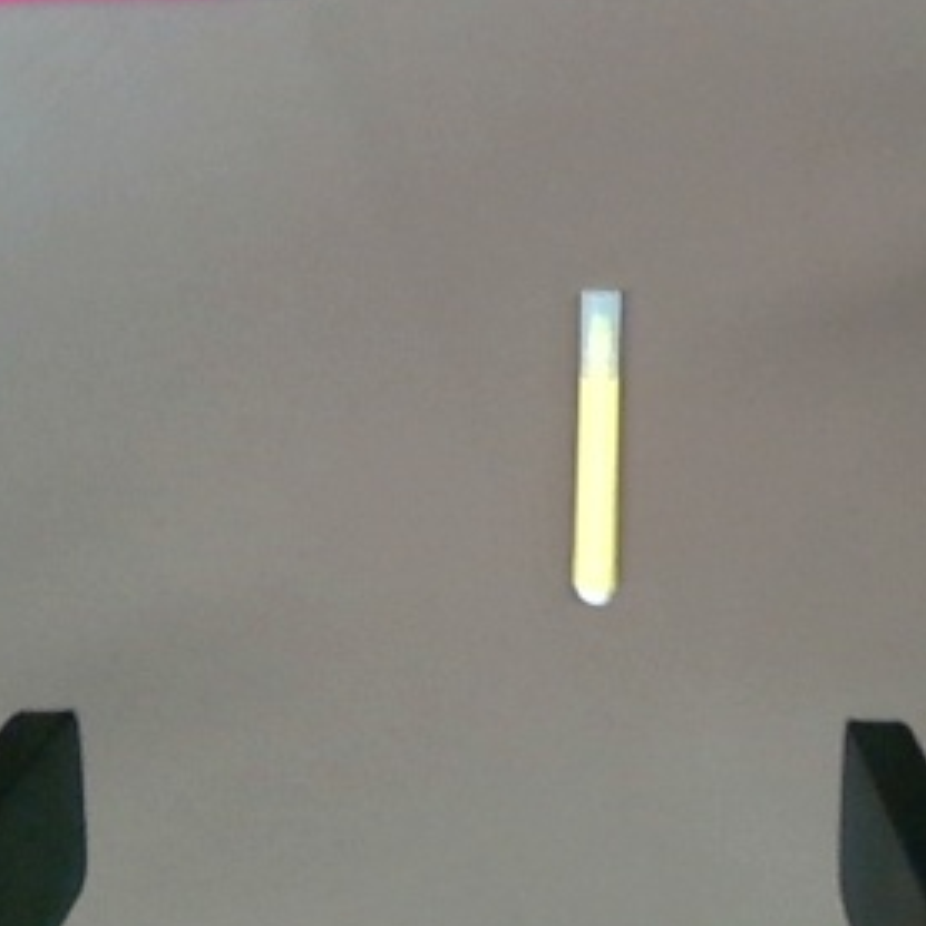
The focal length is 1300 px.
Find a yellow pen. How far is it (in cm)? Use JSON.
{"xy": [600, 302], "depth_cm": 51.0}
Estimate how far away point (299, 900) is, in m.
0.573
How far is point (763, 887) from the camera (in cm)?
57.2
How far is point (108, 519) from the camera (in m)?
0.531
